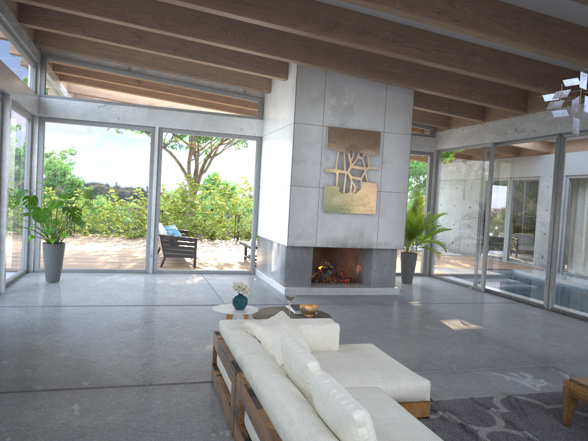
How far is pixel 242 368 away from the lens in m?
3.17

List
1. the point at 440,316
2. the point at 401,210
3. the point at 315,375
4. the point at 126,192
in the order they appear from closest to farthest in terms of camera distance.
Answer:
the point at 315,375 < the point at 440,316 < the point at 401,210 < the point at 126,192

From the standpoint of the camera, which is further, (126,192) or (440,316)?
(126,192)

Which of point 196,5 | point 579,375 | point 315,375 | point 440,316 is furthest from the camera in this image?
point 440,316

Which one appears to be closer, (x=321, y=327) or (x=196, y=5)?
(x=321, y=327)

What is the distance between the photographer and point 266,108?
31.7 ft

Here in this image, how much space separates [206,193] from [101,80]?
8.87 feet

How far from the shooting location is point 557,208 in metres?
7.89

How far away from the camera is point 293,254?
8.11 metres

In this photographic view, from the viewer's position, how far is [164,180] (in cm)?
942

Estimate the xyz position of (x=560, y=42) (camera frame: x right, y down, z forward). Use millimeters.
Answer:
(2953, -1974, 5638)

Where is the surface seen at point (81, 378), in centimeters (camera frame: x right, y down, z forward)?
(-167, 124, 400)

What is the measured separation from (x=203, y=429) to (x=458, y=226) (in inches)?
316

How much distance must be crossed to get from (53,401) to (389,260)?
607 centimetres

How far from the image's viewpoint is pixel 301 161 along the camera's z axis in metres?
7.93

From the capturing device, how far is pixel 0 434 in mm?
3041

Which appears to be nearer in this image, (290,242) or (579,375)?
(579,375)

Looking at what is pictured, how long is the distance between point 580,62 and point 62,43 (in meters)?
7.53

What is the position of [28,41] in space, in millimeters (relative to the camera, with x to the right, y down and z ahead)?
(-4015, -2704, 7699)

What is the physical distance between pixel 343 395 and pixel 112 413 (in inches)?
76.6

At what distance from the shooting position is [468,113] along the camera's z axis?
931 cm

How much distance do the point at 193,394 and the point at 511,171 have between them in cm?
717

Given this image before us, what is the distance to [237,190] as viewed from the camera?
9.83 meters
